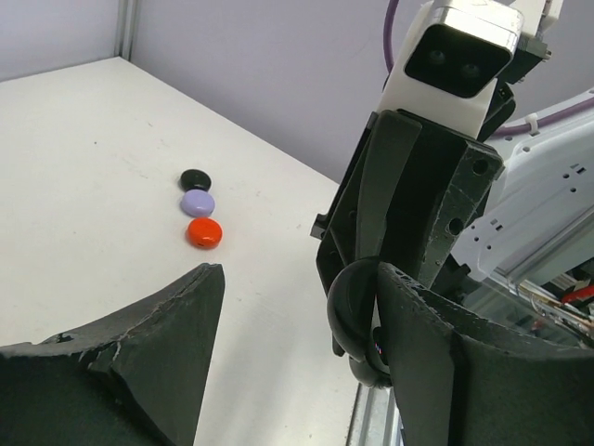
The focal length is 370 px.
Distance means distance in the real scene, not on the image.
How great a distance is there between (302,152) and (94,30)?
1.605ft

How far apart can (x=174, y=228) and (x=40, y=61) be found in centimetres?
44.0

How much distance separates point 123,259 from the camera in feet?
1.466

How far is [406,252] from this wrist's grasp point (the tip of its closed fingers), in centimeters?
7.7

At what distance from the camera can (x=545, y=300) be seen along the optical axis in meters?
0.813

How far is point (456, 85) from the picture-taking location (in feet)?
0.620

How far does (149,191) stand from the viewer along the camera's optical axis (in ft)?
1.790

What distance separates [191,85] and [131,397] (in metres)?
0.857

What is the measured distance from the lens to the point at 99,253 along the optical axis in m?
0.439

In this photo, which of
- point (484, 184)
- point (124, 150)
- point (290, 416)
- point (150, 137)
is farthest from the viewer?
point (150, 137)

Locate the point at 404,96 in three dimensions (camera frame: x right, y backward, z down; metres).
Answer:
(0.059, -0.199, -0.071)

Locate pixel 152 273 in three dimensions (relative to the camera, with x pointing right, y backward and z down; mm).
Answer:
(-179, -450, 58)

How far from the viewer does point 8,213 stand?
42.6 centimetres

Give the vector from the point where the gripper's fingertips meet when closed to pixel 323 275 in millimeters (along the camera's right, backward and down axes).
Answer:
(16, -70, 11)

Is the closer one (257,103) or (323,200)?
(323,200)

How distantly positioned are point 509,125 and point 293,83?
0.503m

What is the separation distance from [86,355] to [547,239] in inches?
34.78

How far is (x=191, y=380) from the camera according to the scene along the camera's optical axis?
4.45 inches

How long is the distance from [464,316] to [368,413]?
0.407m

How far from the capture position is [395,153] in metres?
0.187

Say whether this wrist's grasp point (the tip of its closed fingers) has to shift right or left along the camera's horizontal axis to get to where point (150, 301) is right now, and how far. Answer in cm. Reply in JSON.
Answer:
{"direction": "left", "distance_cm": 4.1}

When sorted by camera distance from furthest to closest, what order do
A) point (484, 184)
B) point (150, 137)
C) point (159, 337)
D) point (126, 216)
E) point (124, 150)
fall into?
point (150, 137)
point (124, 150)
point (126, 216)
point (484, 184)
point (159, 337)

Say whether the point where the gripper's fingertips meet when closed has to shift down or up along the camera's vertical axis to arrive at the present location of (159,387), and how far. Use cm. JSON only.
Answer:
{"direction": "down", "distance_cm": 2.2}

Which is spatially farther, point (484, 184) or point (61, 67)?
point (61, 67)

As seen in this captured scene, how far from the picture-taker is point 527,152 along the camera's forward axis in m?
0.330

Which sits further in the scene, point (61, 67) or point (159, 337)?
point (61, 67)

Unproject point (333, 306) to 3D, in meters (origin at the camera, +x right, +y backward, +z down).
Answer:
(0.014, -0.142, 0.031)
